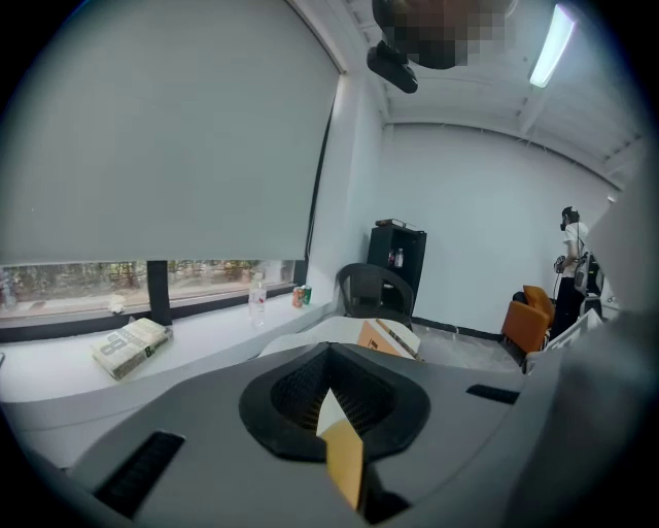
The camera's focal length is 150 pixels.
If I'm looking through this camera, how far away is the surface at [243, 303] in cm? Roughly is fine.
80 centimeters
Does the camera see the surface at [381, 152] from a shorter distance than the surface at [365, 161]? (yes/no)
no
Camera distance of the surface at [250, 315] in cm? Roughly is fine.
60 centimeters
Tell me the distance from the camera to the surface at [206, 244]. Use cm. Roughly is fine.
53 centimeters
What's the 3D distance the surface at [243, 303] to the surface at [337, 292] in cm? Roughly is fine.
64 centimeters
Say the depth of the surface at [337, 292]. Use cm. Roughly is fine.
114 centimeters
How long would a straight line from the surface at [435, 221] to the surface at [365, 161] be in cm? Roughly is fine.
115 centimeters
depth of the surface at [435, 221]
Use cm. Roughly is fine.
168 centimeters
